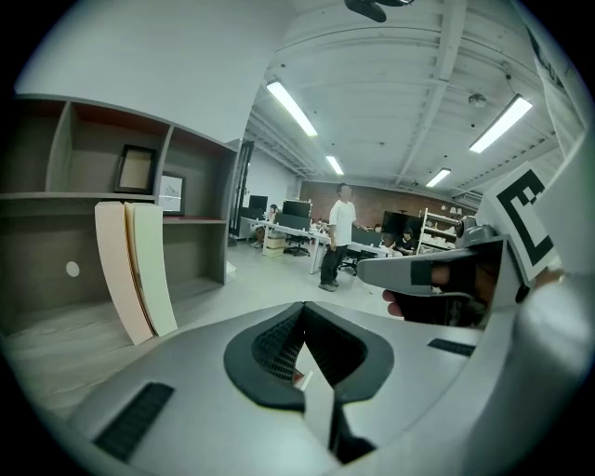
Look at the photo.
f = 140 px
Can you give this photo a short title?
Gripper's view of an office

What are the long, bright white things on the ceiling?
Ceiling lights

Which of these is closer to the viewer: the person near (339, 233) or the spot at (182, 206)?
The spot at (182, 206), it seems.

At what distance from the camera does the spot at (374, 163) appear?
The spot at (374, 163) sits about 3.3 m away.

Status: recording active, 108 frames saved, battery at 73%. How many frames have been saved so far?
108 frames

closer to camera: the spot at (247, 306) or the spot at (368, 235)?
Should be the spot at (247, 306).

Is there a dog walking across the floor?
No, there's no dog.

